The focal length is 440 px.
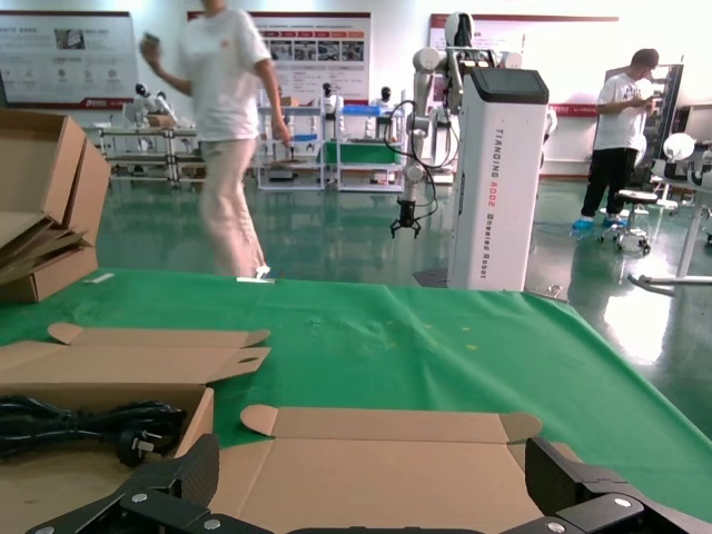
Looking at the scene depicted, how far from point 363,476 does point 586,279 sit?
9.782ft

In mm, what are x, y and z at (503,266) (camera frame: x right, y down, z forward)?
(565, -10, 1697)

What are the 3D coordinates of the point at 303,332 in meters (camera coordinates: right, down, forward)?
(-0.082, 0.094, 0.651)

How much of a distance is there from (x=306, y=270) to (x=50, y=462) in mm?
2623

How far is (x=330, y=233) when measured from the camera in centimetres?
390.6

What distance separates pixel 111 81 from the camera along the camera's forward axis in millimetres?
5688

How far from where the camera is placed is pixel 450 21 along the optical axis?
2.005 metres

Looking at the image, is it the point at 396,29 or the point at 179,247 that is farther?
the point at 396,29

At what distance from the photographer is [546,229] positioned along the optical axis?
421.5 cm

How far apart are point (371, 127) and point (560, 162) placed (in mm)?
2608

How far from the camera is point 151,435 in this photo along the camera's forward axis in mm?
392

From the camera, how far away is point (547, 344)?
637 mm

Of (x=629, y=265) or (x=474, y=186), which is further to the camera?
(x=629, y=265)

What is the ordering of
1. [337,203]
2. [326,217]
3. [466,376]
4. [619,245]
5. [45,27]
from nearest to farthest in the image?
[466,376]
[619,245]
[326,217]
[337,203]
[45,27]

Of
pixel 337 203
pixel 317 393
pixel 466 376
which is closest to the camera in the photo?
pixel 317 393

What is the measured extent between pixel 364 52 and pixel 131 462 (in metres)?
6.024

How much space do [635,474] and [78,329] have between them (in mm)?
708

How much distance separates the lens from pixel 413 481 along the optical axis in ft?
1.249

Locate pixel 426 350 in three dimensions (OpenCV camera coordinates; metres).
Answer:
(0.095, 0.114, 0.605)

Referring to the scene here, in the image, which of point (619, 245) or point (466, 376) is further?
point (619, 245)

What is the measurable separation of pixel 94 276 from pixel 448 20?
74.92 inches

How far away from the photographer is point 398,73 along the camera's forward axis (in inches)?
223.70

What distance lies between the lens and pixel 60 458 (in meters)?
0.398
